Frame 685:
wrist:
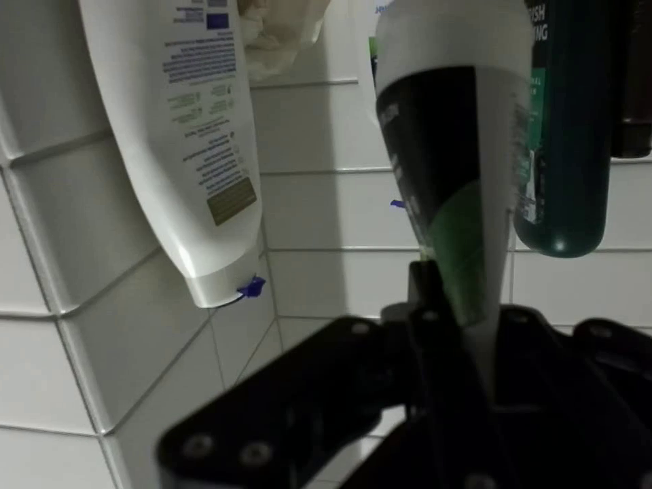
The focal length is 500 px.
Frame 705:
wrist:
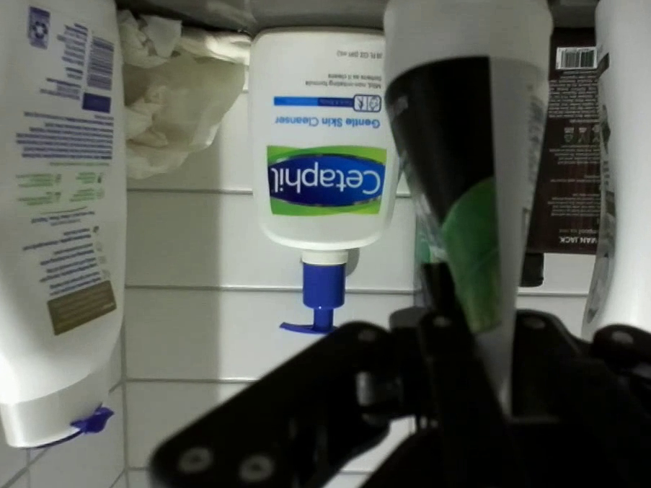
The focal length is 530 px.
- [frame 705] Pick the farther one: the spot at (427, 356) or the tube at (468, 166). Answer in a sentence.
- Of the spot at (427, 356) and the tube at (468, 166), the one with the larger depth is the tube at (468, 166).
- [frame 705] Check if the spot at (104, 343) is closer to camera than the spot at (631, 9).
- no
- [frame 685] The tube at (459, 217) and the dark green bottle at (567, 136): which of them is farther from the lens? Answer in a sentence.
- Of the tube at (459, 217) and the dark green bottle at (567, 136), the more remote from the camera is the dark green bottle.
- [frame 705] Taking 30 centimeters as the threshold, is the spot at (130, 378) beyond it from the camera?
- yes
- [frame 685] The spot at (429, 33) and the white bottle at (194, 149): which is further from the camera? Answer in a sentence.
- Comparing the spot at (429, 33) with the white bottle at (194, 149), the object at greater depth is the white bottle at (194, 149).
